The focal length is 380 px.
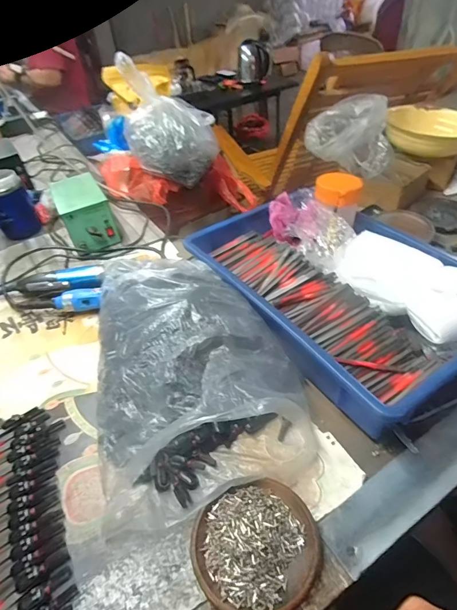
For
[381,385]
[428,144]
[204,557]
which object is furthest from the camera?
[428,144]

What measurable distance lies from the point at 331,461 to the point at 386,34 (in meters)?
2.317

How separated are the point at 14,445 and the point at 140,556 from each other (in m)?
0.196

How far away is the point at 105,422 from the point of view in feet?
1.451

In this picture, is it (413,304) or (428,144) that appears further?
(428,144)

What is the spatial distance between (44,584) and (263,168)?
5.681 ft

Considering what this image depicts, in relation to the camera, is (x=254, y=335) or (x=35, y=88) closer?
(x=254, y=335)

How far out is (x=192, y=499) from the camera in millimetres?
394

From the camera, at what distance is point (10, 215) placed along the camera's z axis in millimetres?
770

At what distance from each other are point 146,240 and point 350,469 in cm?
56.1

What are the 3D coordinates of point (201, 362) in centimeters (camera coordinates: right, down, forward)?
(-3.2, 6.9, 45.3)

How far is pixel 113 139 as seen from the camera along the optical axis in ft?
3.302

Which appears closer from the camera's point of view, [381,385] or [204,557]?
[204,557]

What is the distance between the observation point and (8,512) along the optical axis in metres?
0.376

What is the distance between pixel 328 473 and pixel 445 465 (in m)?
0.119

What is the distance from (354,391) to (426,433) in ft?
0.362

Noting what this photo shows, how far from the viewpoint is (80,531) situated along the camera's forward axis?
1.248ft

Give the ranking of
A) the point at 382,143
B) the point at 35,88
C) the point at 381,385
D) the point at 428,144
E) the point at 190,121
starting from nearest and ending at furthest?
1. the point at 381,385
2. the point at 382,143
3. the point at 428,144
4. the point at 190,121
5. the point at 35,88

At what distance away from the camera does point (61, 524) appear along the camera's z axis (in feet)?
1.251

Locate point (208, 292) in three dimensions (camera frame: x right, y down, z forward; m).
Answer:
(-0.027, -0.017, 0.508)

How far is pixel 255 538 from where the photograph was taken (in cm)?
34.0

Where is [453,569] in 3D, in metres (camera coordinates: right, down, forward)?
(0.478, 0.560, 0.797)

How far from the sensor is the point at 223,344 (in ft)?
1.508
